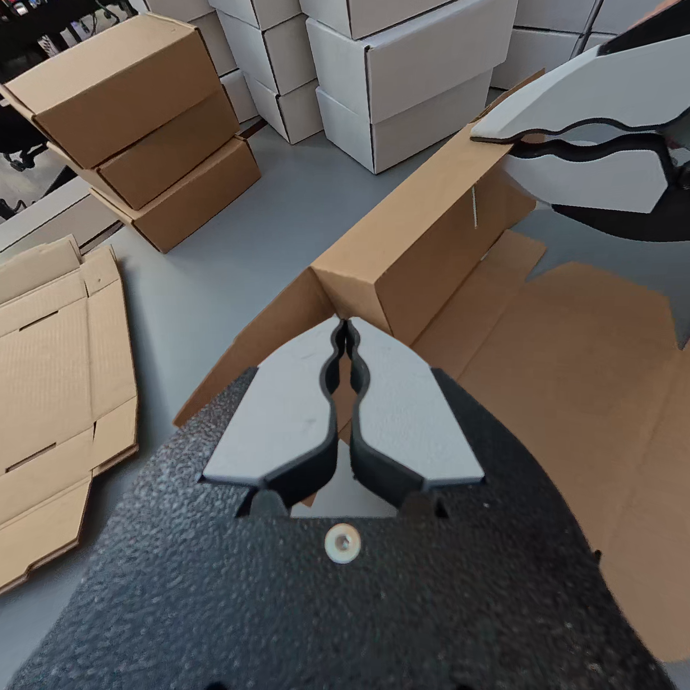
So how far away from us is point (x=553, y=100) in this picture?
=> 13.0 cm.
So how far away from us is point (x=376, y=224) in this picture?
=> 14.1 cm.
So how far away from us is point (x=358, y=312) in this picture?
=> 14.7 cm.
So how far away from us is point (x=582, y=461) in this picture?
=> 17.2 cm.
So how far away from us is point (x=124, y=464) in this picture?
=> 21.4 cm.
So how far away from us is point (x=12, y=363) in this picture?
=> 26.7 cm.
